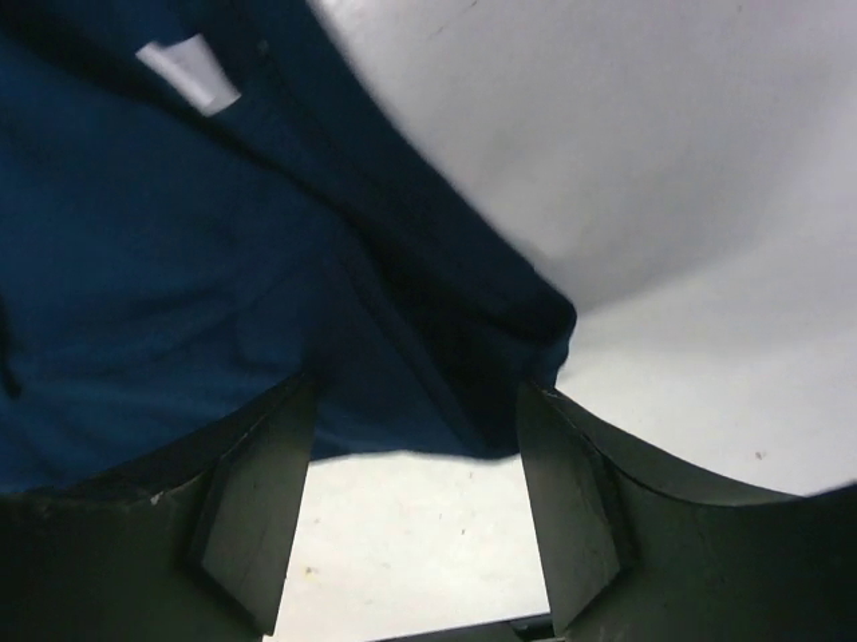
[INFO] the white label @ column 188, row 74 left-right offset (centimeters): left 4.5
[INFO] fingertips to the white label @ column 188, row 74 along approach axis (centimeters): 2.4
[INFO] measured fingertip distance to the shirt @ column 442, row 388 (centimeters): 0.9
